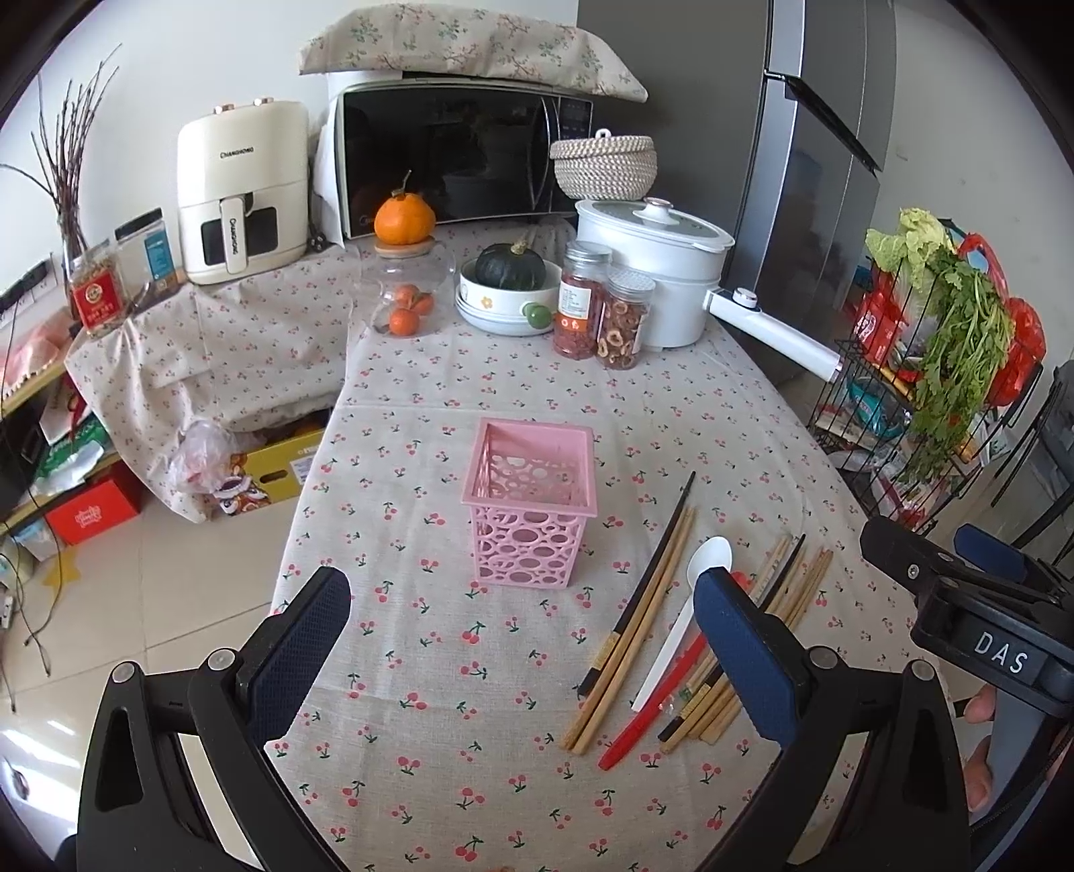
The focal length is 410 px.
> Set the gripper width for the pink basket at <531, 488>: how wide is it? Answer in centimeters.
about 7.5cm
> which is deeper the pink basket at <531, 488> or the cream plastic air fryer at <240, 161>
the cream plastic air fryer
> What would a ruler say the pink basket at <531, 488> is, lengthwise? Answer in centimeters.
about 11.7cm
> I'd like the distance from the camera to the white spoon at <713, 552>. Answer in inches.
about 12.1in
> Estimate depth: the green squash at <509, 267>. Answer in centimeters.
about 51.7cm
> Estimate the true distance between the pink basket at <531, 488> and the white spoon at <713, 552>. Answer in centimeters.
about 16.1cm
